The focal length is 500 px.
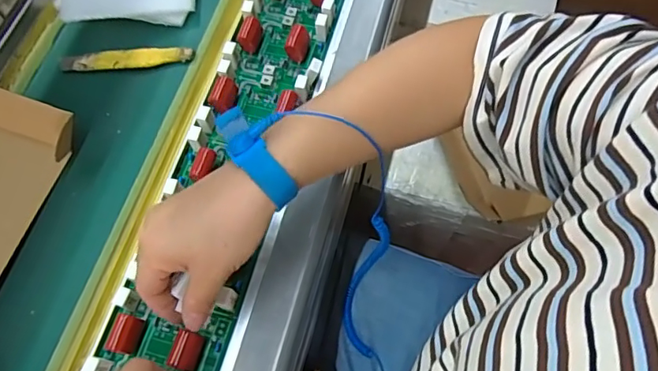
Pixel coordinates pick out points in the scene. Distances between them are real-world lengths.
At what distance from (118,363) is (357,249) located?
0.287m

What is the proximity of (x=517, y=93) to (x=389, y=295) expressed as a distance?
273 mm

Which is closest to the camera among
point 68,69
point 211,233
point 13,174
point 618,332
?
point 618,332

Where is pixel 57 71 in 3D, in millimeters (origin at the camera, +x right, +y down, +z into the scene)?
(-265, -111, 489)

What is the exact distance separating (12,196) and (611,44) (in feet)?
1.524

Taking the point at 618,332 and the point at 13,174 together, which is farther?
the point at 13,174

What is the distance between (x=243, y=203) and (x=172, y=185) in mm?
137

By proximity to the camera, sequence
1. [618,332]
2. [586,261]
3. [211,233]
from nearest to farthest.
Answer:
1. [618,332]
2. [586,261]
3. [211,233]

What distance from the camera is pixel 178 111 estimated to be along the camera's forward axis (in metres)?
0.459

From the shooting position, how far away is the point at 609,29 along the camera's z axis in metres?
0.299

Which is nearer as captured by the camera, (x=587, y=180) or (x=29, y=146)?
(x=587, y=180)

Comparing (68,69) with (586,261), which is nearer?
(586,261)

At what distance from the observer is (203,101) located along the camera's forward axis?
0.446 metres

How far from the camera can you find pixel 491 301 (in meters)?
0.313

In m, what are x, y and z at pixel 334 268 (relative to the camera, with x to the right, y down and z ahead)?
(0.006, 0.095, 0.571)

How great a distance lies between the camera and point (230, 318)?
1.282ft

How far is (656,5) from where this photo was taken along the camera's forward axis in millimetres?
966

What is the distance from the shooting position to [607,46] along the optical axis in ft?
0.949

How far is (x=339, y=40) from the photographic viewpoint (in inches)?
18.88

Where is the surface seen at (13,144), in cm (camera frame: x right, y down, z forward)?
(-27.8, -3.6, 44.3)

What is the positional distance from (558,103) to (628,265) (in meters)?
0.103

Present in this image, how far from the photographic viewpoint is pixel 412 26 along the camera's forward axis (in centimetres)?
78.6

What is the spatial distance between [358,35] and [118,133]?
9.55 inches
